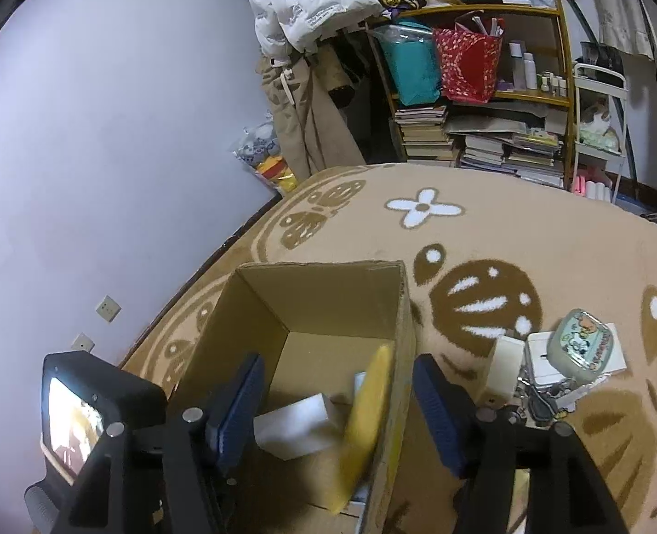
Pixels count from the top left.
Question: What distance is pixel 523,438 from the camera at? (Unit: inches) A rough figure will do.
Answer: It's 2 in away.

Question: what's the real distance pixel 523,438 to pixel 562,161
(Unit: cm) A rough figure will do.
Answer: That's roughly 113 cm.

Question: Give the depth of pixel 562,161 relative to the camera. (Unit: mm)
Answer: Approximately 721 mm.

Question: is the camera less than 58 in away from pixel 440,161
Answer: Yes.

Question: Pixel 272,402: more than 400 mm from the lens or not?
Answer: No.

